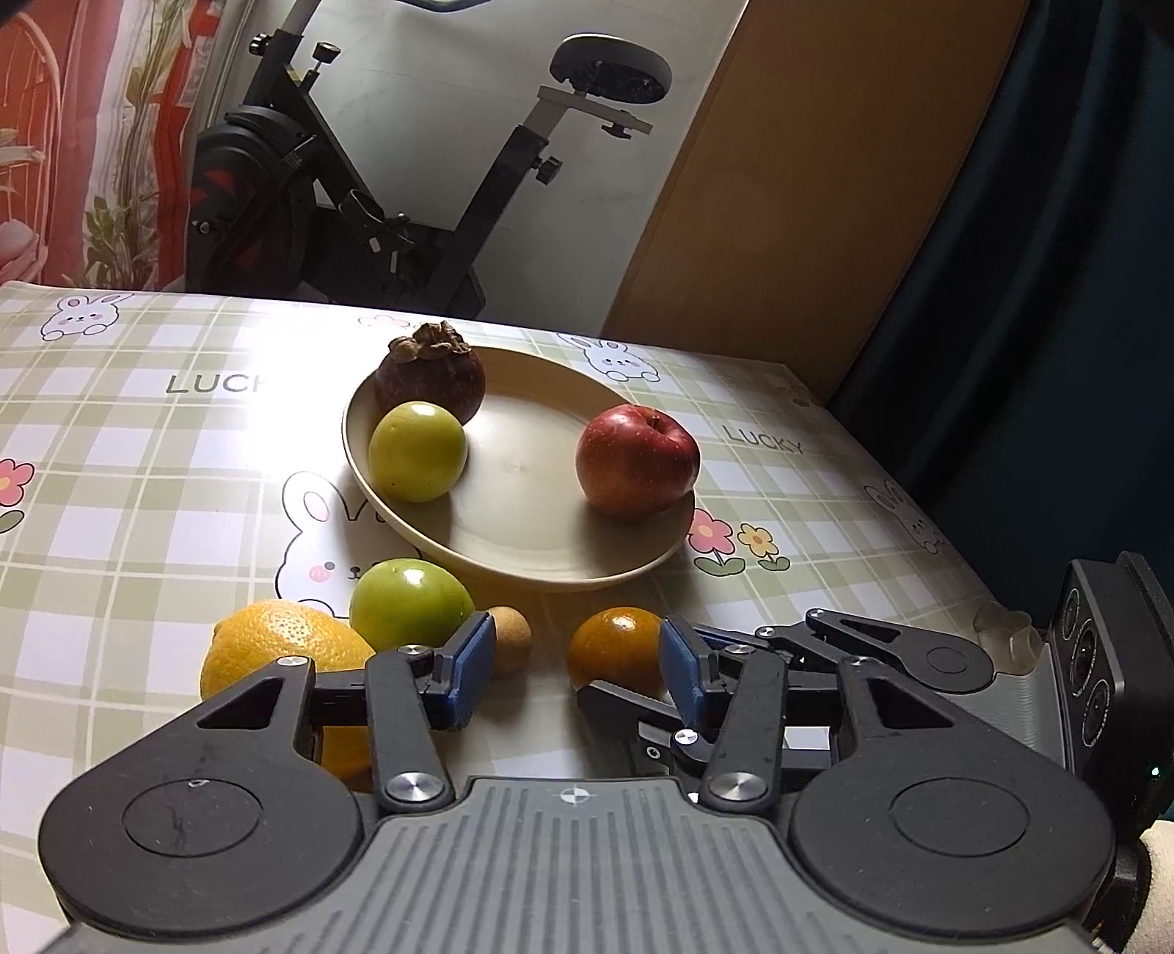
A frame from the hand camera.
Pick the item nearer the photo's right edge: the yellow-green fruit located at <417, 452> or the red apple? The red apple.
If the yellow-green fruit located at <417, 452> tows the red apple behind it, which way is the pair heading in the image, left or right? Left.
